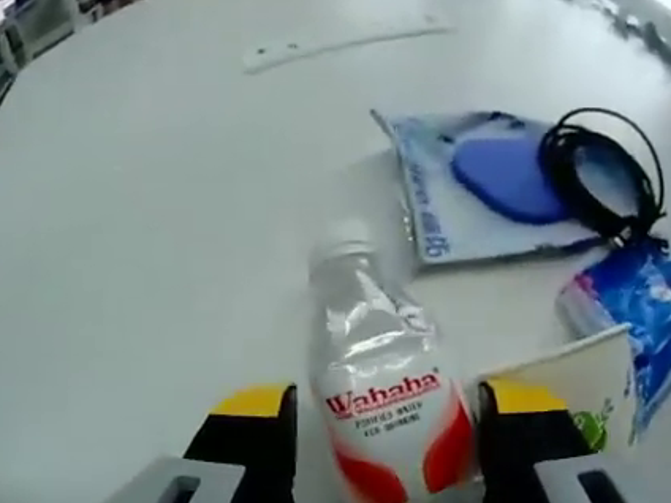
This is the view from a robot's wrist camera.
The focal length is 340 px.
The surface at x=306, y=445 — depth? Round it. Tell me briefly. Around 14 centimeters.
The surface at x=306, y=245 — depth? Round it. Tell me briefly. Around 19 centimeters.
The surface at x=125, y=290 — depth? Round it. Tell me briefly. Around 17 centimeters.
The surface at x=290, y=90 — depth? Round it. Tell me briefly. Around 26 centimeters.
The surface at x=399, y=185 — depth? Round it. Tell me briefly. Around 21 centimeters.
The surface at x=261, y=184 — depth? Round it. Tell me briefly. Around 21 centimeters.
Distance, the surface at x=399, y=185 to the surface at x=306, y=245? Round it. Tell me briefly. Straight line: 7 centimeters.
20 centimeters — is the surface at x=540, y=19 closer than that to the camera? Yes or no? No.
